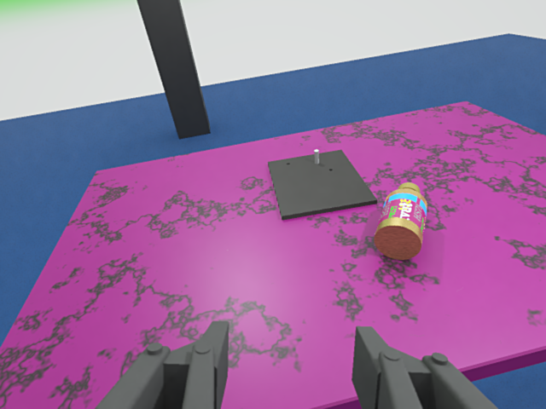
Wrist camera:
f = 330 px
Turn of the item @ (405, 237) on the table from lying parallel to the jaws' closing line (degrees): 66
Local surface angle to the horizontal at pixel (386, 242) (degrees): 90
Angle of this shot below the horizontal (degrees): 35
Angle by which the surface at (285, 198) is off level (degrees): 0
